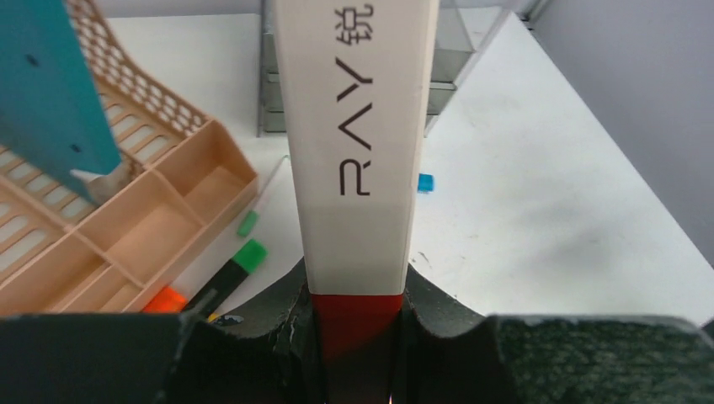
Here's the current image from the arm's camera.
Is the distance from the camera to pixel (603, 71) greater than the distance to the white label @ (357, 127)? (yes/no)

yes

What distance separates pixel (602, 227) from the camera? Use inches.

~22.4 inches

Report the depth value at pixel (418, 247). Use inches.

~18.6 inches

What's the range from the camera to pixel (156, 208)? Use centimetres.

~37.2 centimetres

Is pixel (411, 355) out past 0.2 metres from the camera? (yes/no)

no

